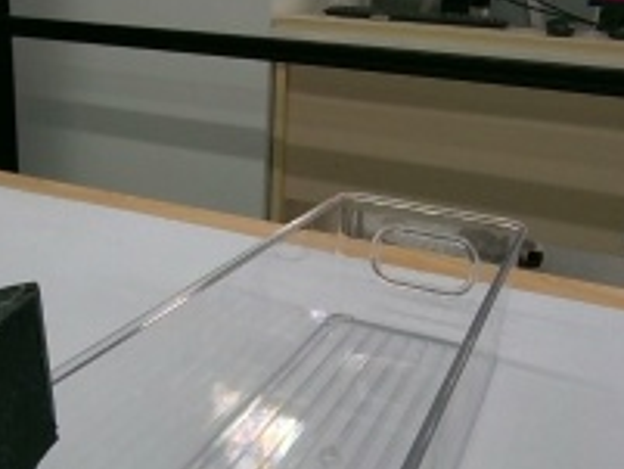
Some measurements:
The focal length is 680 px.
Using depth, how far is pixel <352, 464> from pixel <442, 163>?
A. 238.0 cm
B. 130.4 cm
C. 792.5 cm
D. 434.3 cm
B. 130.4 cm
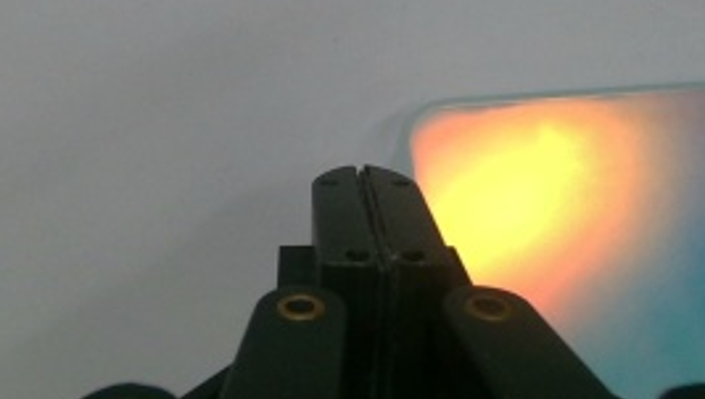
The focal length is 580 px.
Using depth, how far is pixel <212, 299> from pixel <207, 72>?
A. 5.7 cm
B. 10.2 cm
A. 5.7 cm
